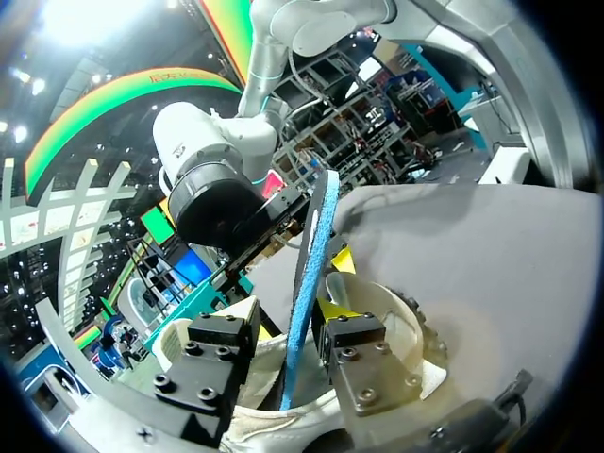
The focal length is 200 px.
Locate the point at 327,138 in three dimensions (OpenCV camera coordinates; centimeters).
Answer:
(40.5, -106.8, 225.8)

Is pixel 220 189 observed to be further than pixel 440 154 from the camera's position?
No

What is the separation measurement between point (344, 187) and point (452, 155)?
5.339 feet

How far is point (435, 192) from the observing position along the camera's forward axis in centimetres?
32.1

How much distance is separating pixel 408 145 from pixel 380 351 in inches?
113.37

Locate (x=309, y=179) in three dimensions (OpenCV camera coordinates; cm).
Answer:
(16.8, -54.0, 231.0)

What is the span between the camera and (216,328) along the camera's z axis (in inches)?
2.76

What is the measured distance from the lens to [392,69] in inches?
153.97

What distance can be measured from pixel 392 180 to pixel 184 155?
2.48 meters

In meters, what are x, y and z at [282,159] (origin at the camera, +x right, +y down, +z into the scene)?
(-0.147, -0.806, 2.324)

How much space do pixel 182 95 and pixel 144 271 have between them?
14.385 feet

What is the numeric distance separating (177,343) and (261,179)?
0.32 m

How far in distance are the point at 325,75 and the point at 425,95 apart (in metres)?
3.15

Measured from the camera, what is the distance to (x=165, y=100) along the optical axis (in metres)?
3.49

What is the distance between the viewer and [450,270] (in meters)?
0.17

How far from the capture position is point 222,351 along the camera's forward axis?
0.06m

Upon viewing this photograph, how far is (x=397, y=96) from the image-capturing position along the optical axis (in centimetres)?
365.2

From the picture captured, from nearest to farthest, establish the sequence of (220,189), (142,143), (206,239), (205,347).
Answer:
1. (205,347)
2. (220,189)
3. (206,239)
4. (142,143)

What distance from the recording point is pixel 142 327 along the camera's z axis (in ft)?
13.13

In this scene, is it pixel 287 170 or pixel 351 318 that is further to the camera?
pixel 287 170

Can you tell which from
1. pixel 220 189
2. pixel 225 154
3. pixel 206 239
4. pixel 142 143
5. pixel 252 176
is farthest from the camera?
pixel 142 143

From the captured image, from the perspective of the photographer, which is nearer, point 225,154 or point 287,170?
point 225,154

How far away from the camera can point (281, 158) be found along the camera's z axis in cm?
228.8
